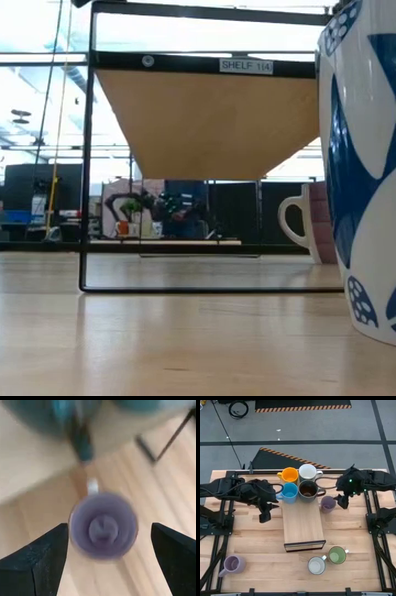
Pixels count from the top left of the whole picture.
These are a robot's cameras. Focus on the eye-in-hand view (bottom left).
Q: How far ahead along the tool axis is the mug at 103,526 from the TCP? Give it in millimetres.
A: 109 millimetres.
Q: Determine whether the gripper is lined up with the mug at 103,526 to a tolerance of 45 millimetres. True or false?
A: False.
